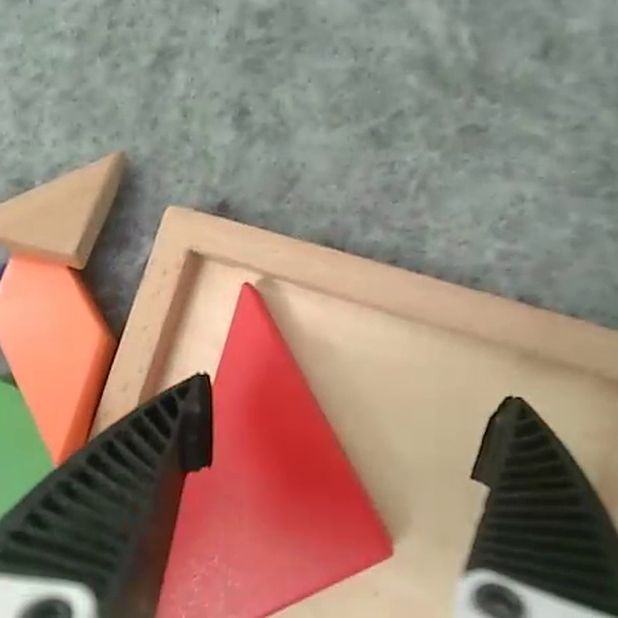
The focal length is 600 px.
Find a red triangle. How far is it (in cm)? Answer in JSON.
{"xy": [277, 522], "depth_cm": 15.7}
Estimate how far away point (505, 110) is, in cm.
15.9
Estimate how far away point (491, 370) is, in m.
0.15
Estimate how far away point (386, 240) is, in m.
0.17
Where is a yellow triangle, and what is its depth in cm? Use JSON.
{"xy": [52, 222], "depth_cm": 17.3}
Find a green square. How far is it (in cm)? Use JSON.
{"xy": [1, 458], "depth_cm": 18.1}
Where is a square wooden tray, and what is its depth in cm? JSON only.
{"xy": [410, 357], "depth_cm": 15.6}
